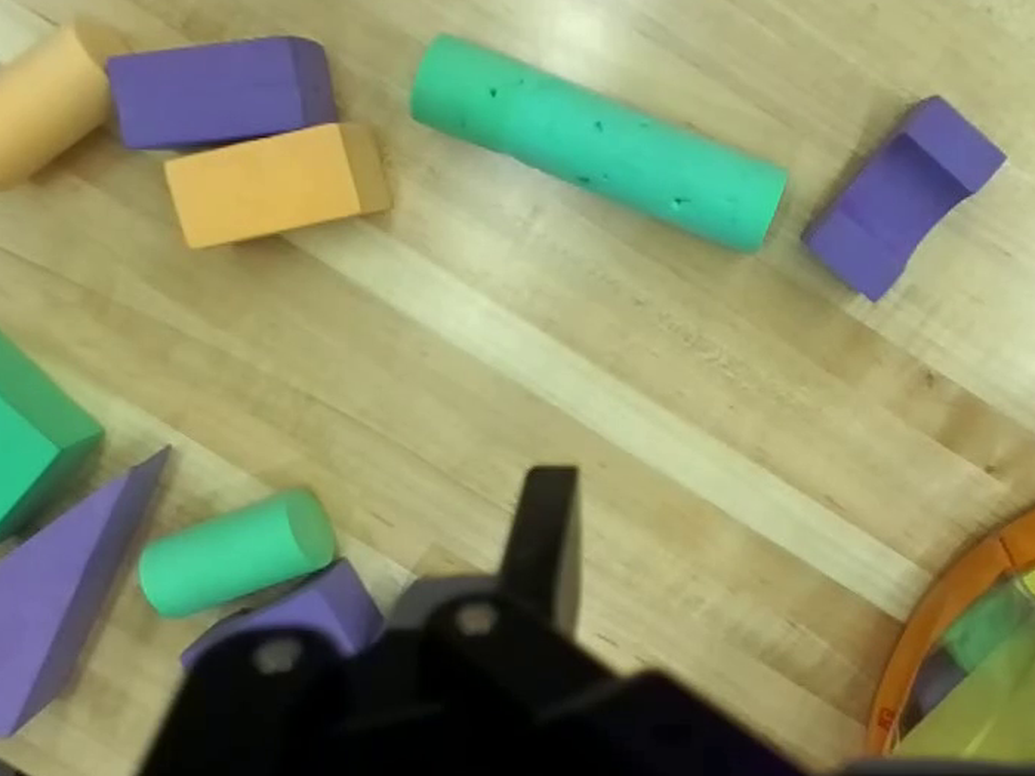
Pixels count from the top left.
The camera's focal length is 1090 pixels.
**Question:** I'm curious how wide the yellow block located at (x=274, y=184) is. [centimeters] Leave out the unit.
**Answer:** 3.8

**Question:** What length does the purple block located at (x=228, y=92) have, in centimeters? Leave out the unit.
**Answer:** 8.6

**Question:** the purple block located at (x=228, y=92), width
[centimeters] Leave out the unit.
**Answer:** 3.9

**Question:** What is the length of the green cylinder located at (x=484, y=99) at its widest or tallest, whichever is longer, in centimeters? Leave out the unit.
**Answer:** 15.6

**Question:** The green cylinder located at (x=484, y=99): how wide, in centimeters? Leave out the unit.
**Answer:** 3.7

**Question:** Quick question, how long is the yellow block located at (x=274, y=184), in centimeters? Leave out the unit.
**Answer:** 8.5

